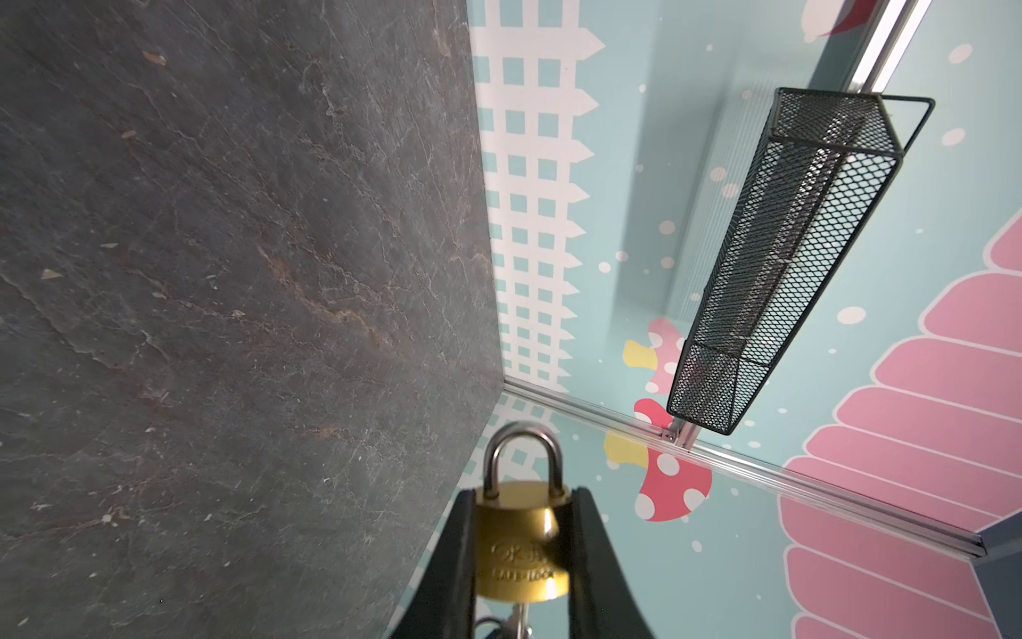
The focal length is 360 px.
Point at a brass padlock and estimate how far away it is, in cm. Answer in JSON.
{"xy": [519, 555], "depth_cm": 7.4}
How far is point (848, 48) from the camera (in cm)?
35.6
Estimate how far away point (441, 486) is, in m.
0.66
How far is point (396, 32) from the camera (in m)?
0.33
